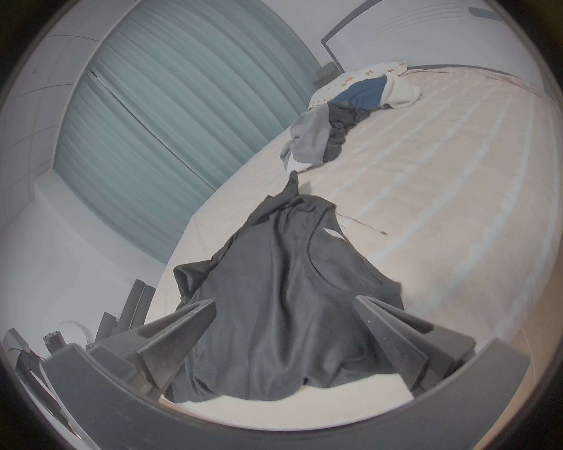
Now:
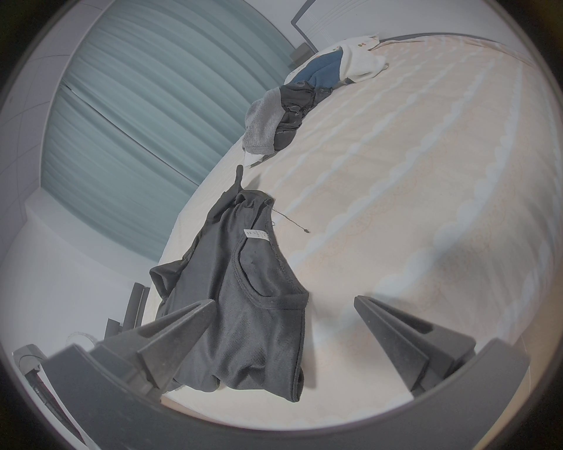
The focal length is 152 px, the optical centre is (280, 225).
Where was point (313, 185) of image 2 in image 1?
[379, 195]
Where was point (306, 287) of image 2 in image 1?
[393, 279]
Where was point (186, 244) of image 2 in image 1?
[213, 245]
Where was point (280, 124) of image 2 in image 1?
[329, 138]
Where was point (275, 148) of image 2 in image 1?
[323, 160]
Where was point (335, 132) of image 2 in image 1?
[388, 152]
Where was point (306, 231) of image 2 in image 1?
[383, 233]
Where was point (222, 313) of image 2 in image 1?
[292, 312]
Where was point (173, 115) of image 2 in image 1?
[198, 117]
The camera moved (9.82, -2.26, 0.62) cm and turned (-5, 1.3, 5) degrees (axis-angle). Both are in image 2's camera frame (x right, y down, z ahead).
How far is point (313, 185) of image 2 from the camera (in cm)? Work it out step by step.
In image 1: (379, 195)
Lens distortion: too large to triangulate
Estimated depth ~ 19.9 cm
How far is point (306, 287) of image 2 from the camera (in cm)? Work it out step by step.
In image 1: (393, 279)
Lens distortion: too large to triangulate
Estimated depth ~ 13.4 cm
